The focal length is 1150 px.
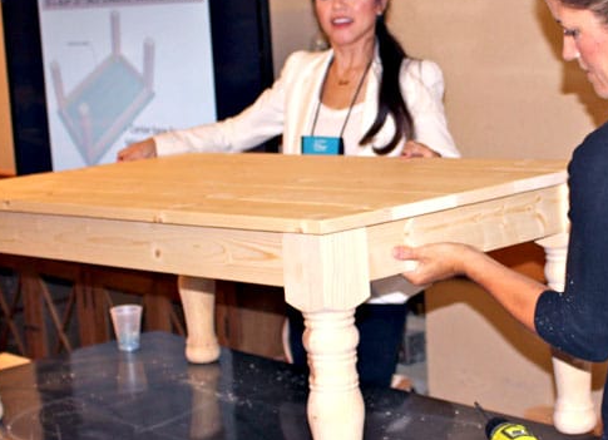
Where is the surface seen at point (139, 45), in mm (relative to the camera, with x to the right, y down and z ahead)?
(-616, -656, 4390)

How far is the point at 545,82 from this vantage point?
11.0 ft

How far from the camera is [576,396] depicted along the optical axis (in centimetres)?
229

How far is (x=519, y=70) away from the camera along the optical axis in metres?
3.42

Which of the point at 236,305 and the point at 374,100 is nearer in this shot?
the point at 374,100

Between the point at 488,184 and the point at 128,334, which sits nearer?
the point at 488,184

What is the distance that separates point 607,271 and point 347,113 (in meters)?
1.64

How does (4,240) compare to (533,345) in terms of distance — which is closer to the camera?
(4,240)

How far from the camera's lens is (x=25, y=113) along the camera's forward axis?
16.4 ft

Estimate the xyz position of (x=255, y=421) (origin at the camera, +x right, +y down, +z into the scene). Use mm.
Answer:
(-102, 426, 2453)

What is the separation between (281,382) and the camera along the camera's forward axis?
2719 millimetres

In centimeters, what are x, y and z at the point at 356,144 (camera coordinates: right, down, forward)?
(14, -19, 297)

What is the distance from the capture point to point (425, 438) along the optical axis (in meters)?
2.25

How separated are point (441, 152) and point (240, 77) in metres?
1.25

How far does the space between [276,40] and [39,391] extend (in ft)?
5.97

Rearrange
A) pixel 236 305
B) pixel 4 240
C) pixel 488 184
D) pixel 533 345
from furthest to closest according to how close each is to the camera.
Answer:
pixel 236 305
pixel 533 345
pixel 4 240
pixel 488 184

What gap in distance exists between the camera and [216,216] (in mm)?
1824

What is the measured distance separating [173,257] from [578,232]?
774 mm

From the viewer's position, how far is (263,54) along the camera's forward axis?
12.7ft

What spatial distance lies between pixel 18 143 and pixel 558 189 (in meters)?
3.37

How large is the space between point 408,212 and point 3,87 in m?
4.27

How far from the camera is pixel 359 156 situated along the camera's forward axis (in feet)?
9.05

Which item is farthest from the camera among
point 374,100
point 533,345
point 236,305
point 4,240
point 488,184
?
point 236,305
